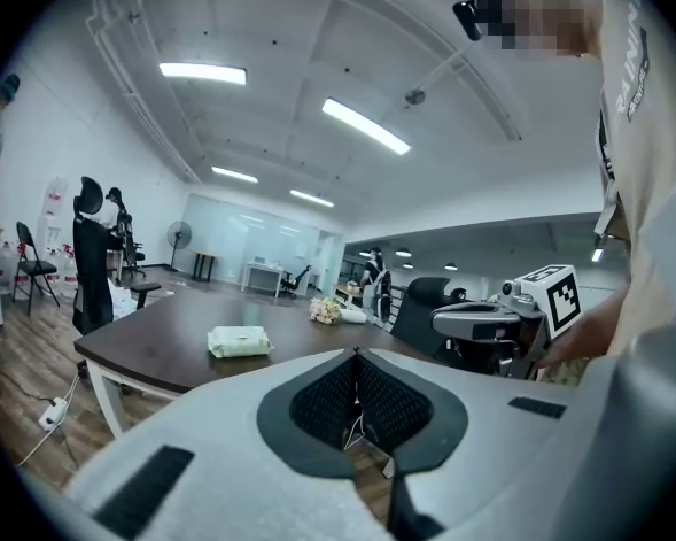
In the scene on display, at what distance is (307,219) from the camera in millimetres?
5788

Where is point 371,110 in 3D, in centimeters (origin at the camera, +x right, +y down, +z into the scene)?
(51.0, -263.8, 219.8)

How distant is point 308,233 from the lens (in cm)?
585.6

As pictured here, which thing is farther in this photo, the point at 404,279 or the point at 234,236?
the point at 404,279

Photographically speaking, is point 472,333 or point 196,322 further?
point 196,322

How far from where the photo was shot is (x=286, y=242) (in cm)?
558.3

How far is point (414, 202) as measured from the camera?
3435mm

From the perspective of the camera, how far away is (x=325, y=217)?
6.018m

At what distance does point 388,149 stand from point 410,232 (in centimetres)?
183.7

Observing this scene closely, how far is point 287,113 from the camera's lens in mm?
2628

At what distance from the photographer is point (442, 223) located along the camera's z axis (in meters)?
2.727

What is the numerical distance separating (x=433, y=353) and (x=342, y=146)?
13.672 ft

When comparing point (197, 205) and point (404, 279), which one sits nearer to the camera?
point (197, 205)

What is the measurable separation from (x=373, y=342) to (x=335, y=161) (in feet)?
14.763

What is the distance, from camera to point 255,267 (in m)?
4.597

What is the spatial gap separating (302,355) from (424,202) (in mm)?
3656

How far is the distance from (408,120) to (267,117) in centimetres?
279.3

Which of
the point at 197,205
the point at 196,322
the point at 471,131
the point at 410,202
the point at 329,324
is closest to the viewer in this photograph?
the point at 196,322

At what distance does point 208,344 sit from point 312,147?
450.6cm

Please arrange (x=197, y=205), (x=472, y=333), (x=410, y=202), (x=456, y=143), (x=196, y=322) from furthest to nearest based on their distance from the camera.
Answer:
(x=197, y=205) > (x=410, y=202) > (x=456, y=143) > (x=196, y=322) > (x=472, y=333)

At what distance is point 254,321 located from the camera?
647mm

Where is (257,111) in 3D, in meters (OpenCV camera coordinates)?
(-1.700, -3.193, 2.612)

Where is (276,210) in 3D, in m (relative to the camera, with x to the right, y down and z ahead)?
(-2.060, -1.952, 5.408)
